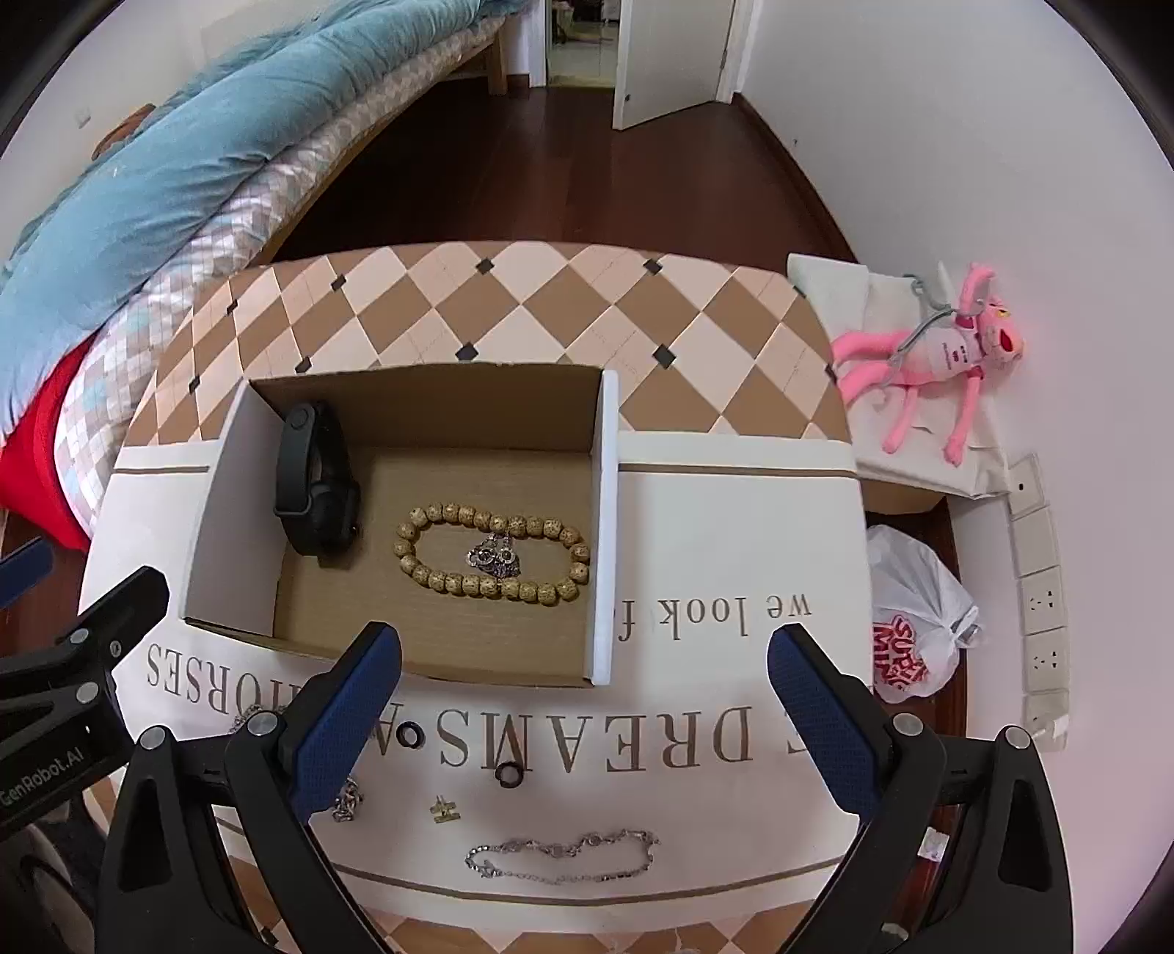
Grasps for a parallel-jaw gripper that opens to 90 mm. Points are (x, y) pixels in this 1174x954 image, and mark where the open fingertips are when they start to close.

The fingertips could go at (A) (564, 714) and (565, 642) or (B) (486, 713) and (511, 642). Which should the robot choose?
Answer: B

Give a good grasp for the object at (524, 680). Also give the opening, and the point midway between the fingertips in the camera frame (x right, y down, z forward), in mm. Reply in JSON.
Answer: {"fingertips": [[494, 707], [497, 649]], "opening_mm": 27, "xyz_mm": [-40, 80, 190]}

